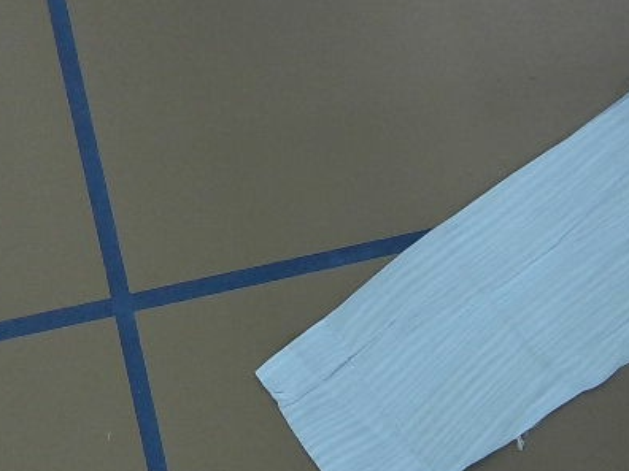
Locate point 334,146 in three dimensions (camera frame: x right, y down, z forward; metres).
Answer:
(0.011, -0.050, 0.419)

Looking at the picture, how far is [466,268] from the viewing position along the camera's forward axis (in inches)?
16.34

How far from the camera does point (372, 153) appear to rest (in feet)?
1.381

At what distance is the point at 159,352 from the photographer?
0.393 m

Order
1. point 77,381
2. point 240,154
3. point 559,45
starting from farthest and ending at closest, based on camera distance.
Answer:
point 559,45, point 240,154, point 77,381

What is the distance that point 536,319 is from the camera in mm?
414

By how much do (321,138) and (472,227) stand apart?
0.325ft

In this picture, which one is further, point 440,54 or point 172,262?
point 440,54

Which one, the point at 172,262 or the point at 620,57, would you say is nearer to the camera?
the point at 172,262

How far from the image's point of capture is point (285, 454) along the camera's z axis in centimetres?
39.1

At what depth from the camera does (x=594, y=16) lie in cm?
44.8

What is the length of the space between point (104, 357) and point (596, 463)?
0.278 meters

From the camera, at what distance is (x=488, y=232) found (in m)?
0.420

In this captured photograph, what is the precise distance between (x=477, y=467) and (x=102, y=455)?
0.202 m

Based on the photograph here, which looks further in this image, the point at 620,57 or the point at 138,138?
the point at 620,57

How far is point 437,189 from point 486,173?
0.031 m

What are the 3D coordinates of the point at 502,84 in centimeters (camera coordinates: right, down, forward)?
(11.0, -8.8, 43.6)

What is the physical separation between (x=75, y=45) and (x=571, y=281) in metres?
0.306

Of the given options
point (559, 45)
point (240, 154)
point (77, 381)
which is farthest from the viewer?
point (559, 45)

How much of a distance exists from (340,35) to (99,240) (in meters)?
0.177

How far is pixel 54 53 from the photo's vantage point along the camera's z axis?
0.411 m

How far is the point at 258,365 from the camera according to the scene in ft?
1.302

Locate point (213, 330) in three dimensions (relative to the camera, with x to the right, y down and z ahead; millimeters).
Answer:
(-54, 51, 397)
